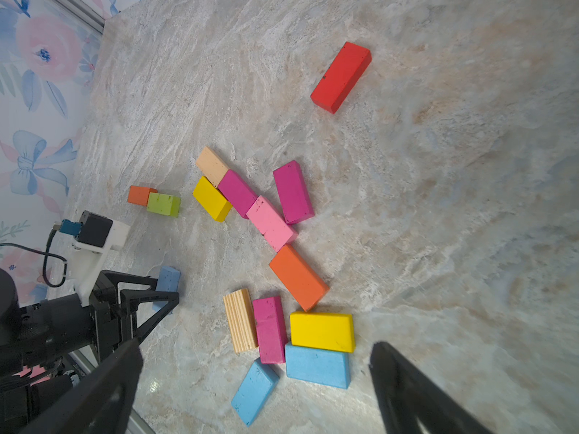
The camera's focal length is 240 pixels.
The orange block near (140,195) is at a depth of 38.4cm.
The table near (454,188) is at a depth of 22.7cm.
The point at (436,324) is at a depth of 21.8cm.
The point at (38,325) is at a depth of 20.9cm.
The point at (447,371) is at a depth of 21.0cm.
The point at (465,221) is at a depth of 22.1cm.
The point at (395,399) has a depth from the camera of 8.6cm.
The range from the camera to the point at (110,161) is 46.6cm.
